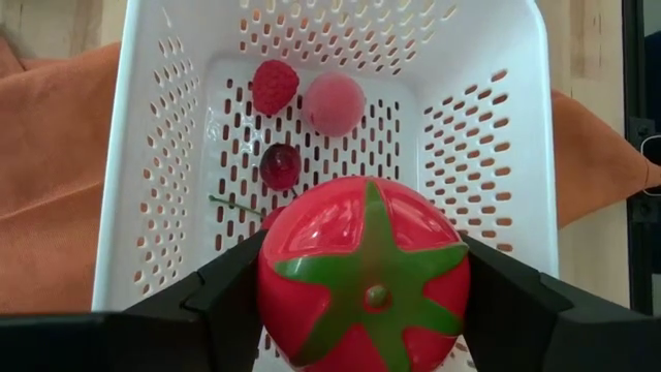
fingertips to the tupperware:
Left 7.3 cm; up 2.5 cm; forward 2.4 cm.
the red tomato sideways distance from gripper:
Left 0.4 cm.
